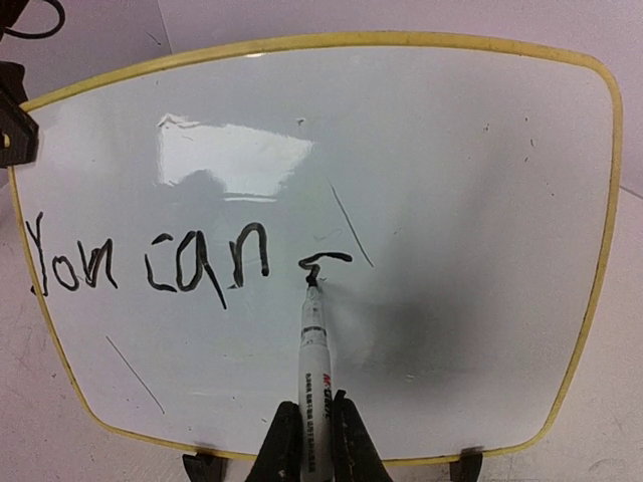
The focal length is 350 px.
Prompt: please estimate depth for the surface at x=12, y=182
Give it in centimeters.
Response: 12.7 centimeters.

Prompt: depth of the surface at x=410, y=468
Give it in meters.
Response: 0.183 meters.

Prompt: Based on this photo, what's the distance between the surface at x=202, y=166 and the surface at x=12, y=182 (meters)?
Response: 0.112 meters.

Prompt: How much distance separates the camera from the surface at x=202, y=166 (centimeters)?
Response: 11.9 centimeters.

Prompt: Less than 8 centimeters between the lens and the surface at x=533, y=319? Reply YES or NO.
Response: NO.

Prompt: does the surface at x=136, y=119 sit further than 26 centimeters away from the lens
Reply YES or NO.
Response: NO.

